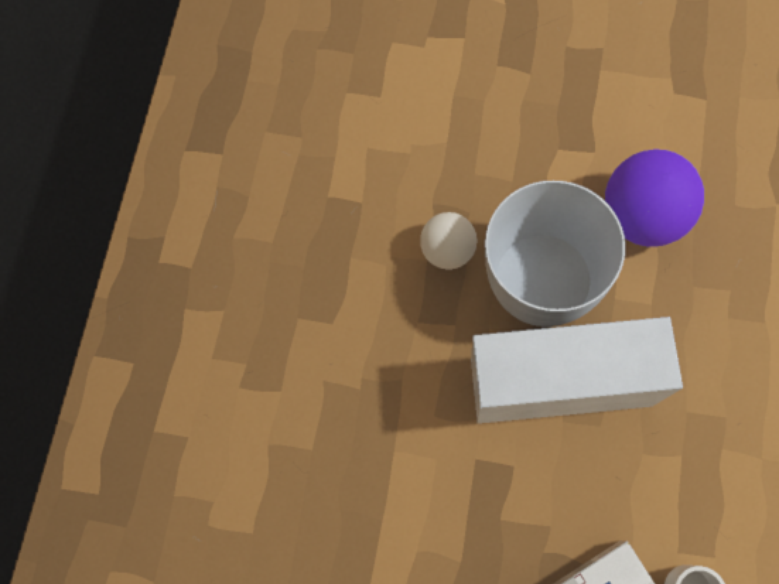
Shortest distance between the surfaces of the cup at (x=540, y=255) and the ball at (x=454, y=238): 12 millimetres
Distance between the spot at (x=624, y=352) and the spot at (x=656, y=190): 115 millimetres
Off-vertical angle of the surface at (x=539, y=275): 90 degrees
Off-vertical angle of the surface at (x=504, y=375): 90 degrees
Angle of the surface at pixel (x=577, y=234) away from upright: 13 degrees
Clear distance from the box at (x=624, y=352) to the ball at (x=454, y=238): 64 millimetres
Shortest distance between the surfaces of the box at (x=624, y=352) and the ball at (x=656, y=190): 63 millimetres
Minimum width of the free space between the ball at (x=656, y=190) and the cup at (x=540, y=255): 15 millimetres
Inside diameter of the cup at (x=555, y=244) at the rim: 84 millimetres
